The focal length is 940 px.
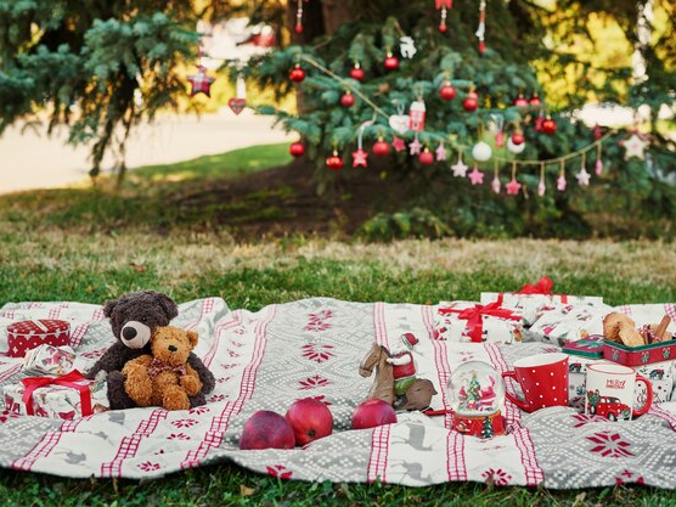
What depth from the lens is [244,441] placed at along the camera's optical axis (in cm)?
312

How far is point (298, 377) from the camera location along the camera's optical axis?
12.8 feet

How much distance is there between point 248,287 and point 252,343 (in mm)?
1305

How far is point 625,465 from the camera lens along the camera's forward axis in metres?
2.96

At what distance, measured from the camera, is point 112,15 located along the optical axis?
7.90 metres

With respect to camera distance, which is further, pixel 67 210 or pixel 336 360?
pixel 67 210

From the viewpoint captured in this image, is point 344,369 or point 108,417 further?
point 344,369

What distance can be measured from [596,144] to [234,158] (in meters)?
8.00

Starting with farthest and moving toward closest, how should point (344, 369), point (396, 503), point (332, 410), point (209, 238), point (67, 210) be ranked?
point (67, 210) > point (209, 238) > point (344, 369) > point (332, 410) > point (396, 503)

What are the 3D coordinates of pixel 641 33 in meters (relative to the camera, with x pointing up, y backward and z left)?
(2.12, -8.98, -2.92)

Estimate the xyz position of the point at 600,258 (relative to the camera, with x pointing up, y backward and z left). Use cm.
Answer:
(-4, -680, -191)

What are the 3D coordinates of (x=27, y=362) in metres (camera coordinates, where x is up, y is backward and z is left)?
(-0.44, -3.81, 1.25)

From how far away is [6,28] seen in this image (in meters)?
7.59

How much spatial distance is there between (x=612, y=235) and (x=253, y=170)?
18.5ft

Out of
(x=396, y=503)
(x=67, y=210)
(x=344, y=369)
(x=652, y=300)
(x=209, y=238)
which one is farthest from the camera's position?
(x=67, y=210)

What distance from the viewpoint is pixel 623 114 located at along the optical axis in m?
26.2

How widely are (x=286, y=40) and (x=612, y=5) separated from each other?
325 cm

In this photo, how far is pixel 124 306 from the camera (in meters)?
3.57

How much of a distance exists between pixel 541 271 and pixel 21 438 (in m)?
3.97

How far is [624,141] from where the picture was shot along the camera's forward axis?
278 inches

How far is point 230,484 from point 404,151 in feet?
15.8

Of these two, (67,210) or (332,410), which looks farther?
(67,210)

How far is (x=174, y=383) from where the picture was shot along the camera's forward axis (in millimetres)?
3485
